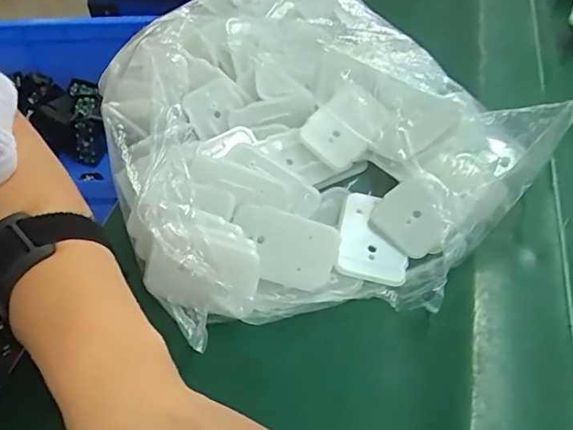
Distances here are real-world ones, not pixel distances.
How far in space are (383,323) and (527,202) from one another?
0.129 meters

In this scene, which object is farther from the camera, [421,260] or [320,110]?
[320,110]

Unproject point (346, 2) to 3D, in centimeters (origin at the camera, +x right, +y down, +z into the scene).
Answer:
(4.9, -17.3, 44.2)

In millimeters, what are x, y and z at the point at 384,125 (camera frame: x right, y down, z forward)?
(65, -60, 362)

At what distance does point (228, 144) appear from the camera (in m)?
0.365

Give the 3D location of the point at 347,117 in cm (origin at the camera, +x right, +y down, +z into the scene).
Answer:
(4.2, -6.8, 37.4)

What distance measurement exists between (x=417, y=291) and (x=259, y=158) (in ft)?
0.425

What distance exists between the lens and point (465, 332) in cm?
28.9

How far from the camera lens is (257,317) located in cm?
30.1

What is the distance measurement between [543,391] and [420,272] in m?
0.087

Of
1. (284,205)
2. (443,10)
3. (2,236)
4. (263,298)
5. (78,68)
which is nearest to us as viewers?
(2,236)

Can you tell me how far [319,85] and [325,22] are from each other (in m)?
0.069

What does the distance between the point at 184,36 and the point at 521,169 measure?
0.862ft

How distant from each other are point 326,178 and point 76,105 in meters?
0.605

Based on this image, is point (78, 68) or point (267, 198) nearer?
point (267, 198)

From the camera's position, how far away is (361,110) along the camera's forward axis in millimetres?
375

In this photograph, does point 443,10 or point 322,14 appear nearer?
point 322,14

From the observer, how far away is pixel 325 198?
35.7cm

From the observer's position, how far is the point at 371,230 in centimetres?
33.3

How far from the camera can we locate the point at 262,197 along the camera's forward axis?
0.332 m

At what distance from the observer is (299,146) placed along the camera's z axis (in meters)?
0.370

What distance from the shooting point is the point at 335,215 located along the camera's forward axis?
0.349m

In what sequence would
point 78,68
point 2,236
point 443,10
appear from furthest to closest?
point 78,68 > point 443,10 > point 2,236
